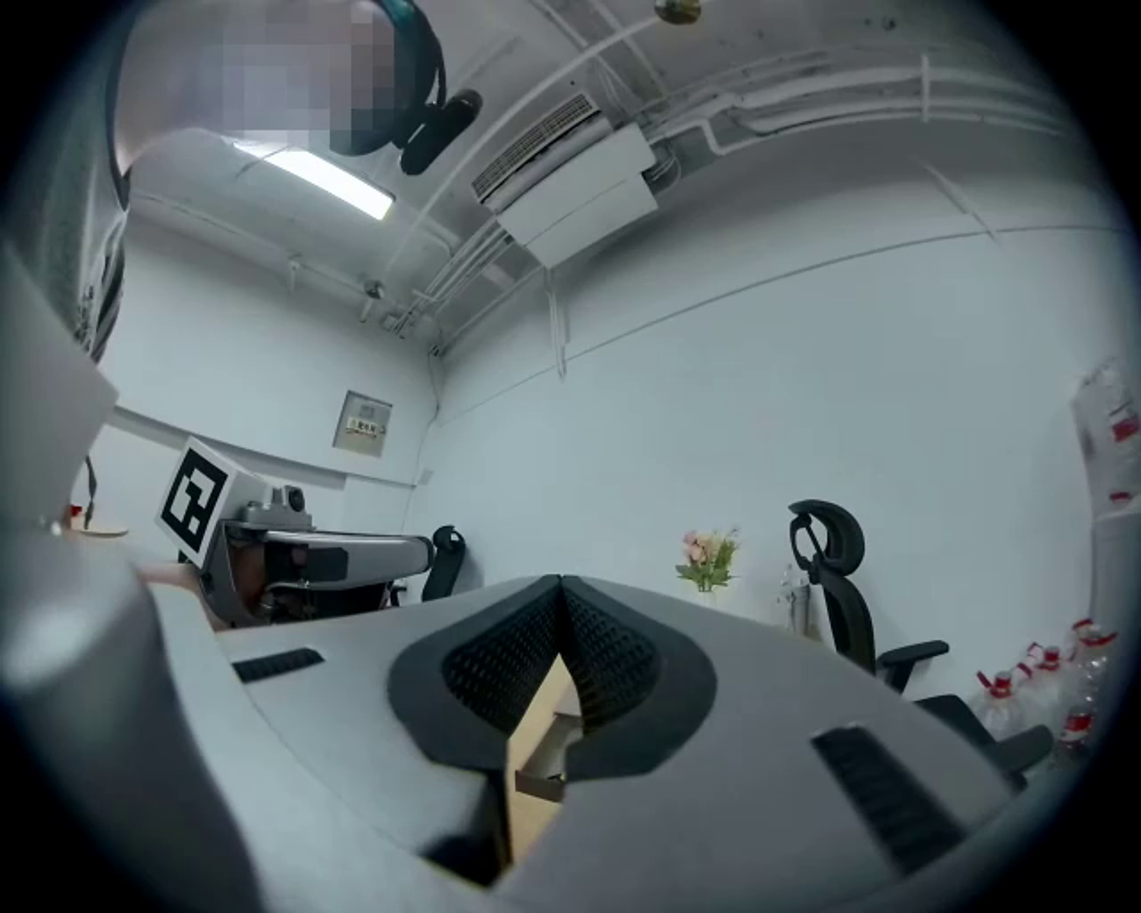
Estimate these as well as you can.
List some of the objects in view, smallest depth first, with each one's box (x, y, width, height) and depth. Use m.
pink flower bouquet: [676, 528, 64, 64]; 0.538 m
metal electrical box: [333, 391, 59, 65]; 2.176 m

